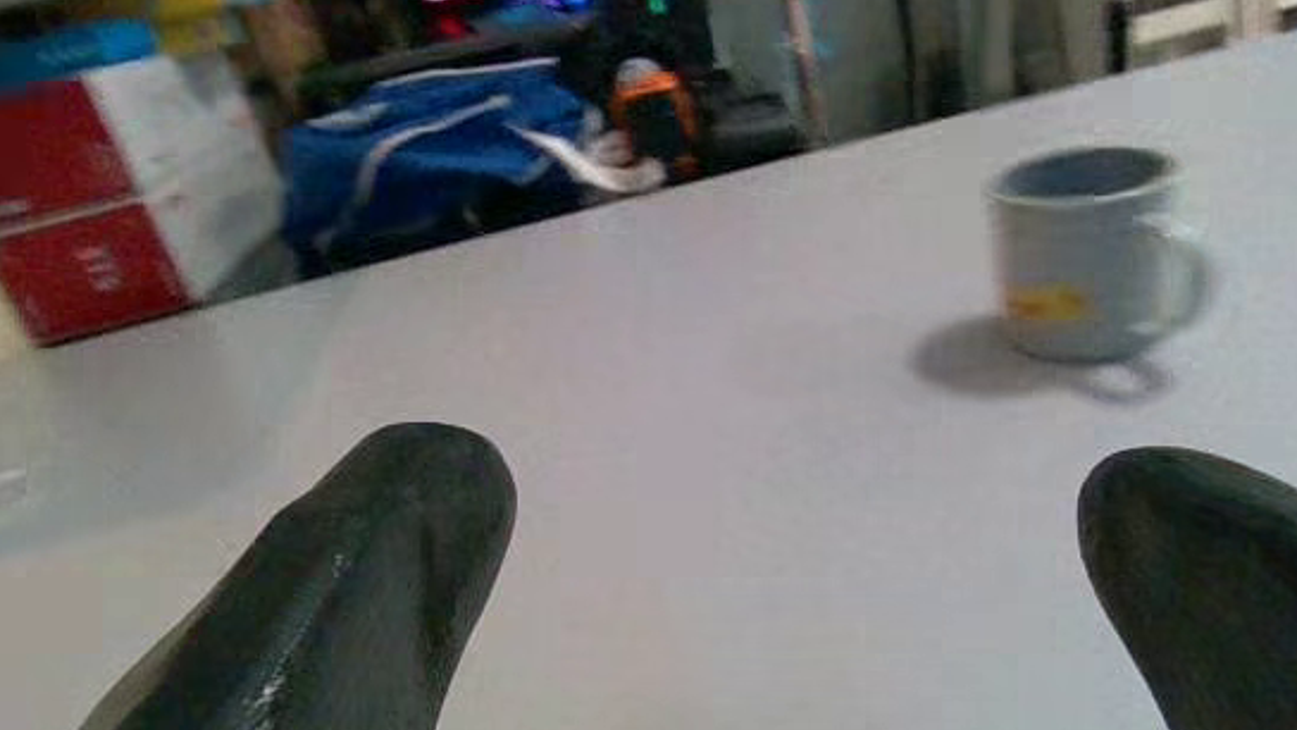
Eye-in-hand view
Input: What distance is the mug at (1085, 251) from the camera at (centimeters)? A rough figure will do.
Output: 39 centimeters
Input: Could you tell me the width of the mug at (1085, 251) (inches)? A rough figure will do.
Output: 3 inches
